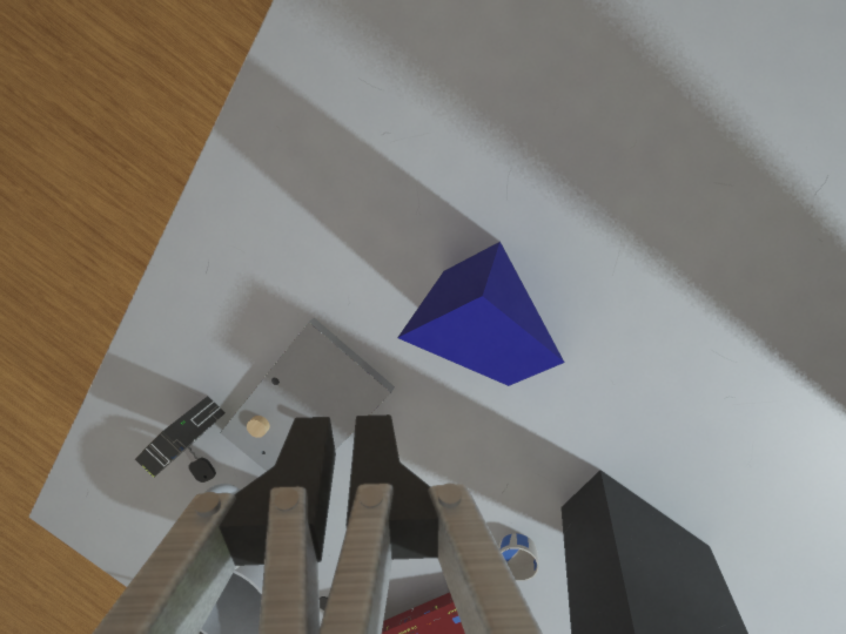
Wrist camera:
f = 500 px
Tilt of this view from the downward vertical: 22°
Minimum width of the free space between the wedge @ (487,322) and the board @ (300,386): 0.089 meters
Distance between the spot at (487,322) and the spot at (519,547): 0.265 meters
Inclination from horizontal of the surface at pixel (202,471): 1°
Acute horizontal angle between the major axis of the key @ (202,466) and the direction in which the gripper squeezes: 62°
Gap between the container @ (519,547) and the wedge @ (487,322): 0.147 meters
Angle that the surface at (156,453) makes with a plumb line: 90°
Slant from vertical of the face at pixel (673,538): 0°
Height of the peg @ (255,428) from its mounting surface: 0.008 meters
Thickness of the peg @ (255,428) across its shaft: 0.018 meters
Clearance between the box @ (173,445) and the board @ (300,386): 0.009 meters
